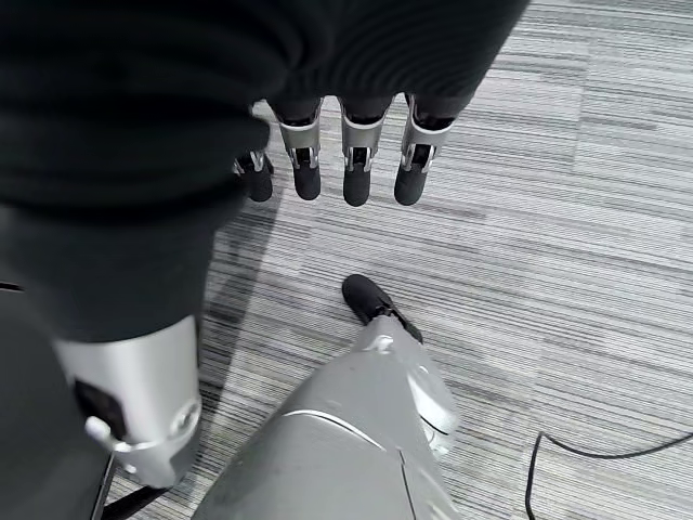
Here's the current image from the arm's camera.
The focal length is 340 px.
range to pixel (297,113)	15 centimeters
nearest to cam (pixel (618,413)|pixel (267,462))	pixel (267,462)
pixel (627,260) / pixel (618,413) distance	25 centimeters
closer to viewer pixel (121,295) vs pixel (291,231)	pixel (121,295)
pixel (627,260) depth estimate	58 centimeters
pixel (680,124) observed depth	61 centimeters
